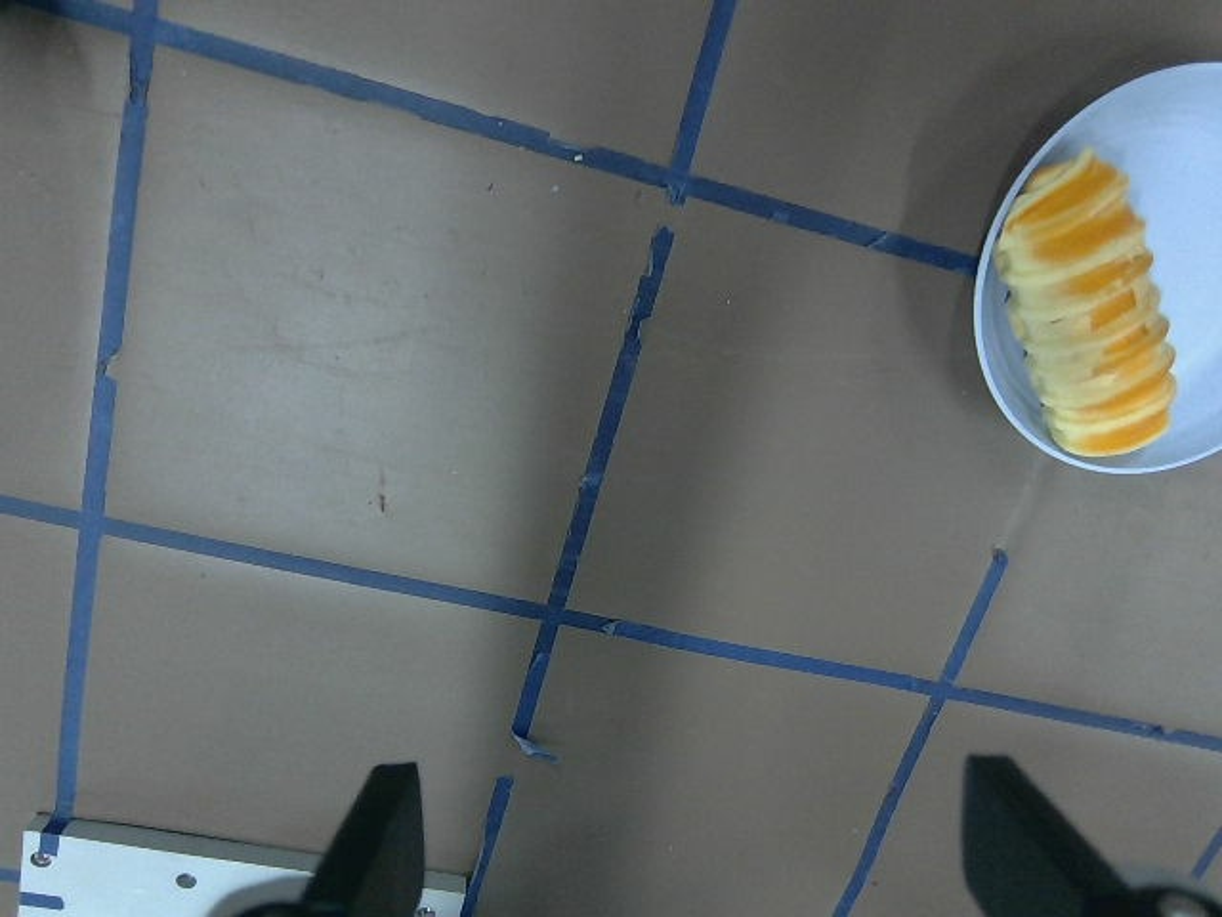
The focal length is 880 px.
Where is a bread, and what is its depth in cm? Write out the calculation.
Position in the image: (1075, 258)
Opposite edges: (1052, 165), (1120, 453)
Size in the image = sqrt((1120 - 1052)^2 + (453 - 165)^2) = 296 px
Real size: about 14.7 cm
Distance from the camera = focal length * real size / size in the image = 880 * 14.7 / 296 = 43.7 cm
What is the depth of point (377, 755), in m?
0.509
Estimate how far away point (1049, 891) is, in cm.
11.5
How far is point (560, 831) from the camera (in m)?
0.541
